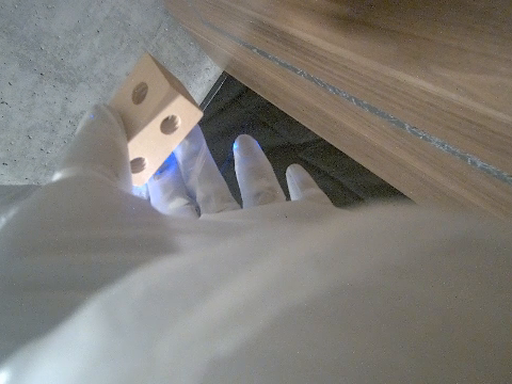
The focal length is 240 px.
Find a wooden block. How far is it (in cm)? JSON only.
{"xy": [156, 107], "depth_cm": 10.8}
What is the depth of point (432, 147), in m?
0.245
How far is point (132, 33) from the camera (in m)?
0.626
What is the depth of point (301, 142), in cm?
59.3
